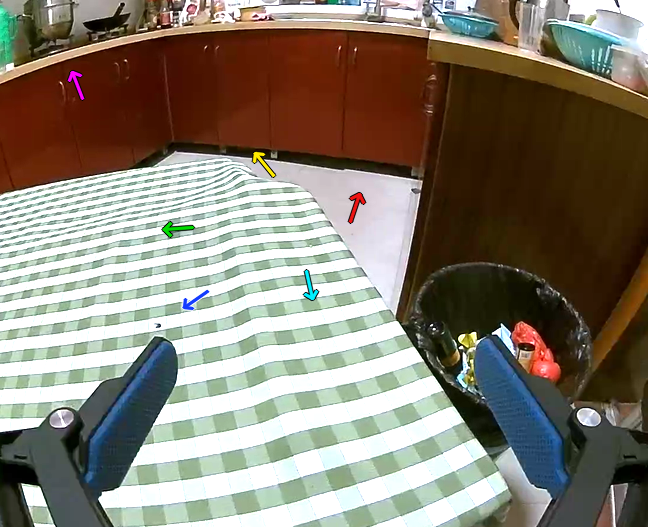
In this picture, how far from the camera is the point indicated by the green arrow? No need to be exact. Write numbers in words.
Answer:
thirty-nine centimetres
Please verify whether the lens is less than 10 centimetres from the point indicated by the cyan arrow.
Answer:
no
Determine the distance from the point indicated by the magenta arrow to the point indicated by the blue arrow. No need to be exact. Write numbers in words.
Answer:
one hundred fifty-five centimetres
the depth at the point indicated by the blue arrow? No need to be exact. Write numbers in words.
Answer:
thirty centimetres
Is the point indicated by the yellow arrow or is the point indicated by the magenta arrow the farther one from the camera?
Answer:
the point indicated by the yellow arrow
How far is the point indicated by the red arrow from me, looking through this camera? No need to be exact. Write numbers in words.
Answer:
one hundred seventy-one centimetres
